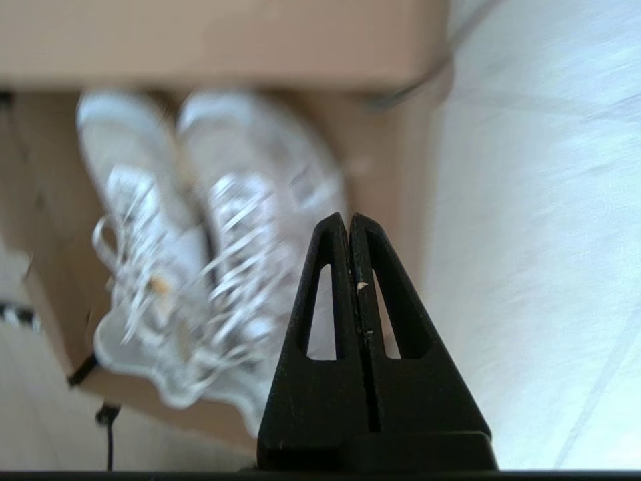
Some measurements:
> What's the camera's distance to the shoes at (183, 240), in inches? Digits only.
11
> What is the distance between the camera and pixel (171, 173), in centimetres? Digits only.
28
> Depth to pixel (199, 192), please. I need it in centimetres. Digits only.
27
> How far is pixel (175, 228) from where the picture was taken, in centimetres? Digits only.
28
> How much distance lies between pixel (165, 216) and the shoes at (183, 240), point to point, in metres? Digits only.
0.02
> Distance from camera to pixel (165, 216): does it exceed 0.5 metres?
No.
